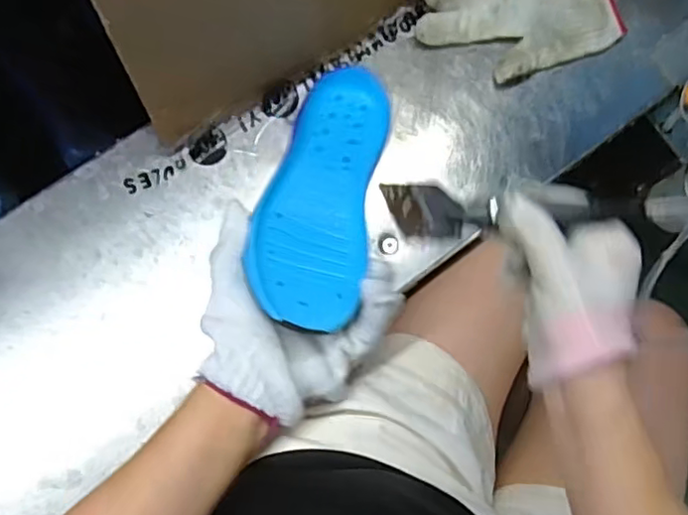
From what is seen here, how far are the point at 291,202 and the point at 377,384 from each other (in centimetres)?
15.6

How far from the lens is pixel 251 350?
41.4 cm

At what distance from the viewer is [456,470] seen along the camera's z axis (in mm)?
468

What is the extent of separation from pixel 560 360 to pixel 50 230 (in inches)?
15.99

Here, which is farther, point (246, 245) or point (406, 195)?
point (246, 245)

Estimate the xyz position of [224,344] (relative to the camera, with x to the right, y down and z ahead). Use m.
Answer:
(-0.079, 0.059, 0.412)

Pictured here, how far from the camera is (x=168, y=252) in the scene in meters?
0.521

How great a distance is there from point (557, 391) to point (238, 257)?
9.04 inches

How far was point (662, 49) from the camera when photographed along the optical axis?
58.8 centimetres

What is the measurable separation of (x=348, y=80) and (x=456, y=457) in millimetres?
319

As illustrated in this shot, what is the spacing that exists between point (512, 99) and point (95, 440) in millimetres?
461

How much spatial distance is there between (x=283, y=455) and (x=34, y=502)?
0.206 metres

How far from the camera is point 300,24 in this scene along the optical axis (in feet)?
1.547

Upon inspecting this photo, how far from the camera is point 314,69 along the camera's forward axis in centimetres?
55.5

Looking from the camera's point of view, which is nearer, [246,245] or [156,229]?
[246,245]

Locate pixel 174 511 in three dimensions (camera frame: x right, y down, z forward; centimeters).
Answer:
(-10.3, 15.5, 36.8)

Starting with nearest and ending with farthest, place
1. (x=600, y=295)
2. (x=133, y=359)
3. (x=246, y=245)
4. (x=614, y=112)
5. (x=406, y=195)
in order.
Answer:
(x=600, y=295), (x=406, y=195), (x=246, y=245), (x=133, y=359), (x=614, y=112)

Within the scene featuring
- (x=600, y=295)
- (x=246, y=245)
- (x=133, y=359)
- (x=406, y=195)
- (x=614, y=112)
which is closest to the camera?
(x=600, y=295)

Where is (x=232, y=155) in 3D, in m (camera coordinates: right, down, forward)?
(-0.094, -0.085, 0.545)

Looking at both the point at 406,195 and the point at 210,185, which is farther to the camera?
the point at 210,185

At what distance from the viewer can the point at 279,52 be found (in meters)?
0.487

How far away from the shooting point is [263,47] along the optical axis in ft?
1.514

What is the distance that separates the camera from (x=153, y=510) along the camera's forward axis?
0.365 meters
